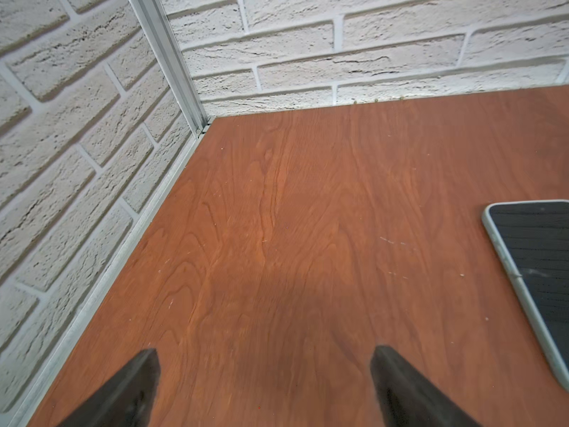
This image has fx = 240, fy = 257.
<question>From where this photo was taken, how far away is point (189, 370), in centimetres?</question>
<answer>Around 20 centimetres.</answer>
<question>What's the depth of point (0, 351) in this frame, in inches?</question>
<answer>9 inches.</answer>
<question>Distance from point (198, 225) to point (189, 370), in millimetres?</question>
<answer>Estimated: 161 millimetres.</answer>
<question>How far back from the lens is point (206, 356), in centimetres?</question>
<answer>I'd say 21 centimetres.</answer>
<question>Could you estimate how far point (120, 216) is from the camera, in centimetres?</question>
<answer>About 34 centimetres from the camera.</answer>
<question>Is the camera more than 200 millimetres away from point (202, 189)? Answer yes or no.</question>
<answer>yes</answer>
